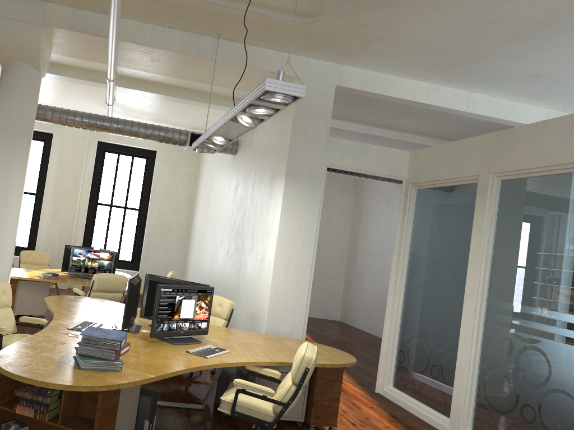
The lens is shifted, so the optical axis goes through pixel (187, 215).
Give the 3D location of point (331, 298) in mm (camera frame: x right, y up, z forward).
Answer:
(4095, -2385, 14149)

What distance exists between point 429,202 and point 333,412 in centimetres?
316

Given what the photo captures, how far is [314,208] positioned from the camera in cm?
677

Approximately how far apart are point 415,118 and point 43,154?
8985 mm

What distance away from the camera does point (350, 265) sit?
1401cm

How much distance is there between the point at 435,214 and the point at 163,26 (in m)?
4.28

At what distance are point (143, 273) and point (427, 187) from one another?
818 centimetres

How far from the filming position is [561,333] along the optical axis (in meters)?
4.47

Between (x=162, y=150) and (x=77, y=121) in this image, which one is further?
(x=162, y=150)

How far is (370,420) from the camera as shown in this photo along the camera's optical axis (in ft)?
18.6

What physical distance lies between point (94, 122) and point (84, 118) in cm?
19

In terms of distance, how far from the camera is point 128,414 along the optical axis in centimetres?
399

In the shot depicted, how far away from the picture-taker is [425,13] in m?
5.18

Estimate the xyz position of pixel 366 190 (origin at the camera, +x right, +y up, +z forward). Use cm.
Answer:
(495, 67, 1374)

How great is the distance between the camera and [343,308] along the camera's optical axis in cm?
1406

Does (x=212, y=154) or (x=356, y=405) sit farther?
(x=212, y=154)

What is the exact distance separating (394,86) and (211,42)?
2.68 m

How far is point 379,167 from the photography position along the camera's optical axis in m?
6.95

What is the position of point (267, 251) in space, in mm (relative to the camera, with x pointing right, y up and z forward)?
(1119, -514, 6958)

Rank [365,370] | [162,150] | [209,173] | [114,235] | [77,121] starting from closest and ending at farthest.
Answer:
1. [365,370]
2. [77,121]
3. [209,173]
4. [162,150]
5. [114,235]

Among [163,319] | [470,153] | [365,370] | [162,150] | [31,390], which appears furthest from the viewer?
[162,150]

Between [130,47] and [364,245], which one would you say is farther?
[364,245]

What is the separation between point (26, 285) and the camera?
840 centimetres
